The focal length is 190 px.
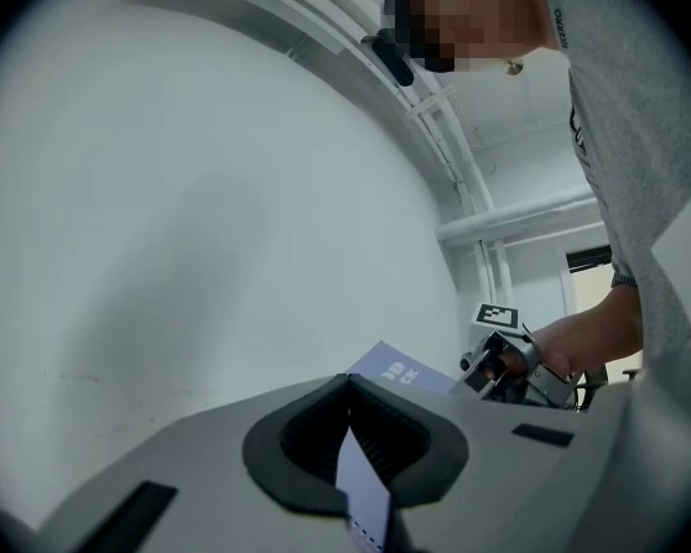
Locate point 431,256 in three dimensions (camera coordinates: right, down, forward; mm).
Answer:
(667, -157, 1377)

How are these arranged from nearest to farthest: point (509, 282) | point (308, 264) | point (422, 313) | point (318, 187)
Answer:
point (308, 264) → point (318, 187) → point (422, 313) → point (509, 282)

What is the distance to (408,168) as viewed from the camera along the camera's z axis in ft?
4.784

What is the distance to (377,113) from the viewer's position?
4.354ft

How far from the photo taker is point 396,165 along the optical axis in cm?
130.4

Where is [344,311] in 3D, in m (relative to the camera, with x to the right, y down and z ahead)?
(-0.002, 0.124, 0.658)

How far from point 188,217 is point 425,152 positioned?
90.85 inches

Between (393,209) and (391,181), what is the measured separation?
25.4cm

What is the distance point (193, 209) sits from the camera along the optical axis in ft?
1.198

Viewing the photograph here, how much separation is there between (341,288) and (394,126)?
5.862 ft

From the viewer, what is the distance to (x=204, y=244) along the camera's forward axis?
376 millimetres

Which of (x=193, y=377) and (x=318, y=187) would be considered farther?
(x=318, y=187)

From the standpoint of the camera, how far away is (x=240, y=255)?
0.437 metres

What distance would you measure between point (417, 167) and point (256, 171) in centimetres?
169.9

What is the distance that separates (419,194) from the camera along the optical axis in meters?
1.500

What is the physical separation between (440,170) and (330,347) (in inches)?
90.10

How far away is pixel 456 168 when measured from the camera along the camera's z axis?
160.0 cm

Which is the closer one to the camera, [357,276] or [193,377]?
[193,377]

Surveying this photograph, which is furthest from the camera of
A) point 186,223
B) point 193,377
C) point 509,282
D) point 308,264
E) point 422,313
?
point 509,282

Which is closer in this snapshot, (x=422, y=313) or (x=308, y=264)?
(x=308, y=264)

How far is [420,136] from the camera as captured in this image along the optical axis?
1666mm

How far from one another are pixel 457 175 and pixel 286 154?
6.061ft

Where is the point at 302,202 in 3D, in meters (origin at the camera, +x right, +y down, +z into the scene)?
(-0.147, -0.259, 0.617)
